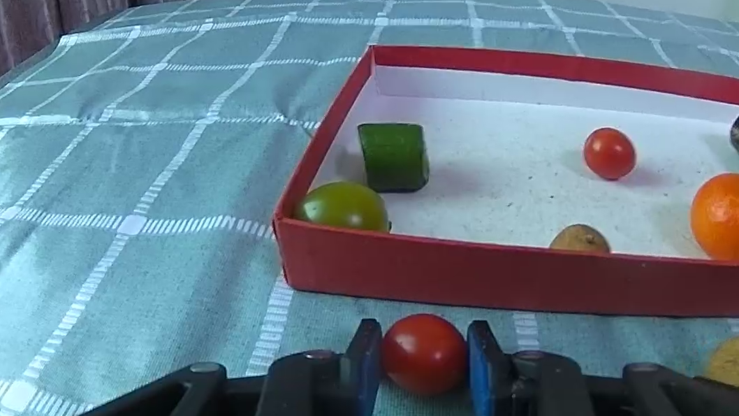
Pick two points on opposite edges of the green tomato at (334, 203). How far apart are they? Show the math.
Actual span ≈ 3.1 cm
Endpoints: (301, 199), (385, 209)
Span in the image = sqrt((385 - 301)^2 + (209 - 199)^2) = 85 px
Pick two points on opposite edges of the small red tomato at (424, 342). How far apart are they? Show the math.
Actual span ≈ 2.4 cm
Endpoints: (424, 313), (424, 397)
Span in the image = 397 - 313 = 84 px
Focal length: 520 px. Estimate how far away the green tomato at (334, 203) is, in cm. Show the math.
Distance = focal length * actual span / span in the image = 520 * 3.1 / 85 = 19.0 cm
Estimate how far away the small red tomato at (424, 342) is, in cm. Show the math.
Distance = focal length * actual span / span in the image = 520 * 2.4 / 84 = 14.9 cm
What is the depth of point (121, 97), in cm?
34.0
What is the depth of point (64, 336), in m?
0.162
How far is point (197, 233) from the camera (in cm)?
21.6
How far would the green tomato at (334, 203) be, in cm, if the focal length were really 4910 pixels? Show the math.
Distance = focal length * actual span / span in the image = 4910 * 3.1 / 85 = 179.1 cm
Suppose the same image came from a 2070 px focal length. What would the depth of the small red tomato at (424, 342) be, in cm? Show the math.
Distance = focal length * actual span / span in the image = 2070 * 2.4 / 84 = 59.1 cm
